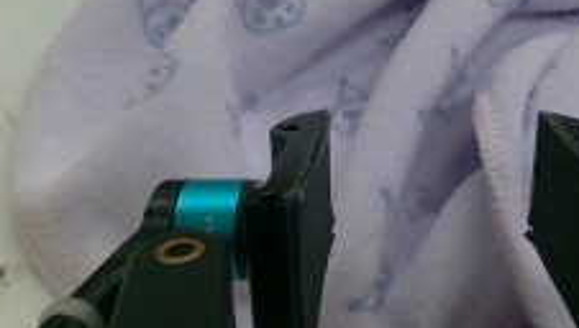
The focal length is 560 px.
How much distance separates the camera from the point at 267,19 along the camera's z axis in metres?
0.172

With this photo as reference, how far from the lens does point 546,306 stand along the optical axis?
0.102 meters

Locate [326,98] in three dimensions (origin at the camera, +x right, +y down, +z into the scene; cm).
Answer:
(1.3, -2.2, 18.7)

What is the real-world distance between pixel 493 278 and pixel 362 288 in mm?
28

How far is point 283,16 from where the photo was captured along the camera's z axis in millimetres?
173

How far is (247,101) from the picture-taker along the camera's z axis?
0.176 metres

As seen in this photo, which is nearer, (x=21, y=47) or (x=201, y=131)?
(x=201, y=131)

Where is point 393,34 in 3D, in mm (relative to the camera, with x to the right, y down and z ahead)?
(38, -47, 196)

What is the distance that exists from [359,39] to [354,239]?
0.096 metres

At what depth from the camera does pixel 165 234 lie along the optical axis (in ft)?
0.249

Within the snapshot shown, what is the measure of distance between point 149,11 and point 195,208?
0.125 meters

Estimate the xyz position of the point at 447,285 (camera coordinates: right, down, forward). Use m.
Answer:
(0.033, 0.026, 0.114)

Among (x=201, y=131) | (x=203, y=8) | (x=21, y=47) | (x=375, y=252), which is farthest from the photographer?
(x=21, y=47)

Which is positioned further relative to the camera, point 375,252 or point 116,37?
point 116,37

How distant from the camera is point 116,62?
0.596 feet

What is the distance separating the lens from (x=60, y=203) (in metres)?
0.140

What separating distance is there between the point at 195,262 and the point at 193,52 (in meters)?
0.096

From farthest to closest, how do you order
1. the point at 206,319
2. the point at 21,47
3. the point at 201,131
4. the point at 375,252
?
the point at 21,47
the point at 201,131
the point at 375,252
the point at 206,319

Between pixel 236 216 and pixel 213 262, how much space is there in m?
0.012

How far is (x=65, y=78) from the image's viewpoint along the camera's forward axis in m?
0.175

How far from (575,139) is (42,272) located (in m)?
0.126

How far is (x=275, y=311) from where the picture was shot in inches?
3.05
